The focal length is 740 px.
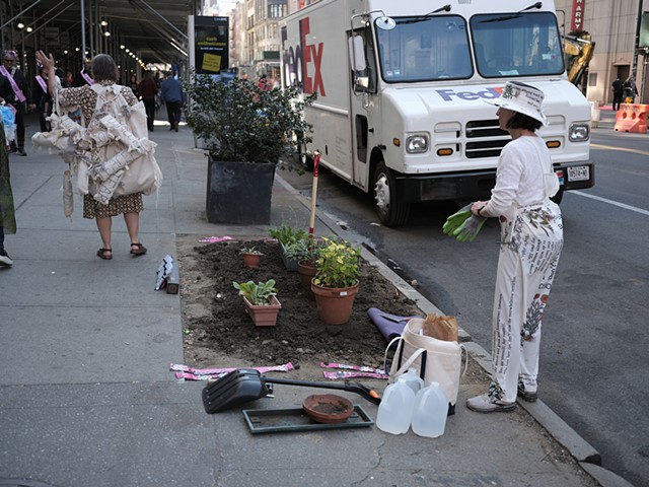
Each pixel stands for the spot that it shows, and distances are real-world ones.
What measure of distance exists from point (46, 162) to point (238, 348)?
9743 mm

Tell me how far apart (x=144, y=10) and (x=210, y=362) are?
2374cm

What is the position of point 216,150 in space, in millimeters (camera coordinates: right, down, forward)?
(-1346, -1156, 9234)

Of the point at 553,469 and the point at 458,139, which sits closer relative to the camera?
the point at 553,469

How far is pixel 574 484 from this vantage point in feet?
12.0

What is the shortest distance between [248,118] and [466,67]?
9.84ft

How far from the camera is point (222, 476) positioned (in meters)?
3.46

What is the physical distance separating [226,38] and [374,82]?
9.86 metres

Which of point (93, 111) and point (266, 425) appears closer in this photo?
point (266, 425)

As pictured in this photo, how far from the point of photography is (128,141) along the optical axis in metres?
6.74

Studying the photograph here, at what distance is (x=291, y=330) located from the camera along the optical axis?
5504 millimetres

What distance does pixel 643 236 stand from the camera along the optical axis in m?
9.29

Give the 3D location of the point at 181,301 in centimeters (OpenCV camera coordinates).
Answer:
(-116, 47, 599)

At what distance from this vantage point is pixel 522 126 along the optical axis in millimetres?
4281

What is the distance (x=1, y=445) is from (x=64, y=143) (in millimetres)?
3824

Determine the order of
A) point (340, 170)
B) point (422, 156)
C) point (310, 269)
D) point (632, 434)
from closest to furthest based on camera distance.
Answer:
point (632, 434) → point (310, 269) → point (422, 156) → point (340, 170)

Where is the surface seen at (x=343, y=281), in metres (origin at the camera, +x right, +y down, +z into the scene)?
(0.14, 0.29, 5.64)

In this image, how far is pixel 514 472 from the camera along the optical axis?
3719 millimetres

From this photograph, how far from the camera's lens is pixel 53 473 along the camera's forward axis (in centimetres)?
339

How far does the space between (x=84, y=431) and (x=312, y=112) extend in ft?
35.4

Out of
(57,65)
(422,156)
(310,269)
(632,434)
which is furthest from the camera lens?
(57,65)

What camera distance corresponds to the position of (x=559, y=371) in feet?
17.5

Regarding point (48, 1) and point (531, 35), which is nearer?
point (531, 35)
